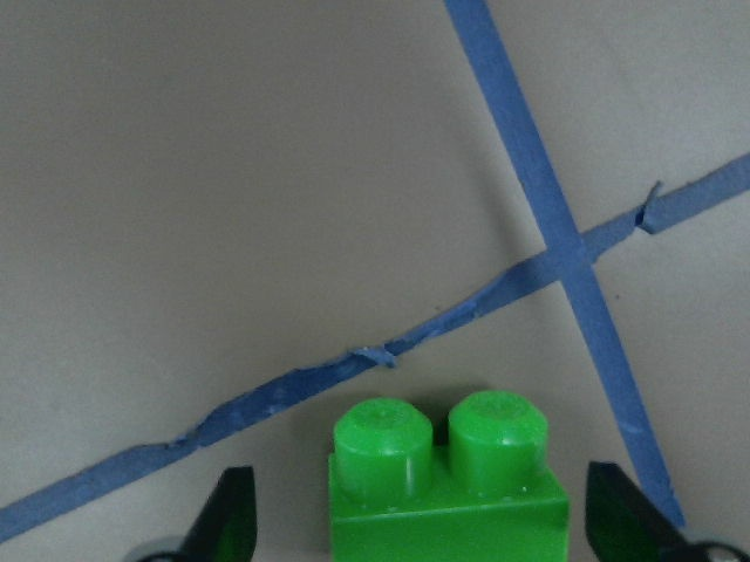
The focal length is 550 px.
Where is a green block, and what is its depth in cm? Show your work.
Location: (481, 498)
Edges: (329, 476), (553, 476)
Size in the image = 553 - 329 = 224 px
Actual size ≈ 6.1 cm
Distance from the camera = focal length × actual size / size in the image = 550 × 6.1 / 224 = 15.0 cm
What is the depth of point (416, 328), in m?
0.161
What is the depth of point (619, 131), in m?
0.152
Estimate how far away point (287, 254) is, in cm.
15.3
